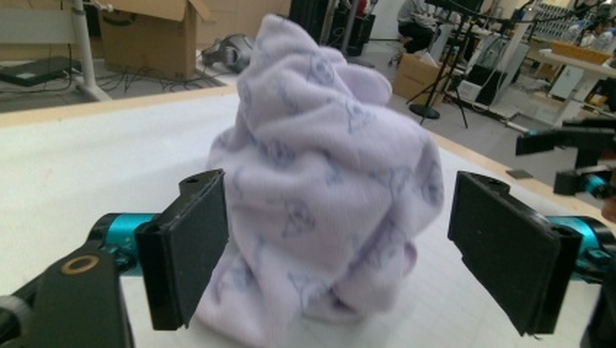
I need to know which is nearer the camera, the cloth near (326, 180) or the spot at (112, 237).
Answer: The spot at (112, 237).
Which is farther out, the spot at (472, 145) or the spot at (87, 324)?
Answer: The spot at (472, 145).
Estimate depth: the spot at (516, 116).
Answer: 3.096 metres.
